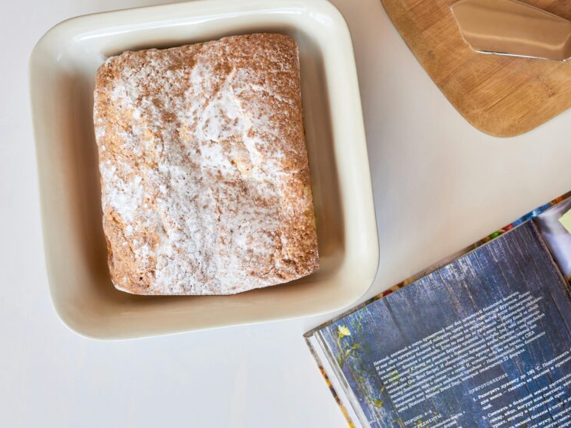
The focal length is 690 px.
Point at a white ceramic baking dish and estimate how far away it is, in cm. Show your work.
Location: (82, 170)
Endpoints: (41, 193), (363, 132)
Size in pixels = sqrt((363 - 41)^2 + (193 - 132)^2) = 328 px
Actual size: about 24.3 cm
Distance from the camera = focal length * actual size / size in pixels = 690 * 24.3 / 328 = 51.1 cm
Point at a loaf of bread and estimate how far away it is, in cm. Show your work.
Location: (204, 168)
Endpoints: (199, 43), (212, 293)
Size in pixels = sqrt((212 - 199)^2 + (293 - 43)^2) = 250 px
Actual size: about 17.8 cm
Distance from the camera = focal length * actual size / size in pixels = 690 * 17.8 / 250 = 49.1 cm
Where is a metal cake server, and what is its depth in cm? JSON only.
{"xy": [543, 37], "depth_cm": 56.1}
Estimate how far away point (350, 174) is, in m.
0.516
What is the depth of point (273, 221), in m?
0.500
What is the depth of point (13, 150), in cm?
57.5
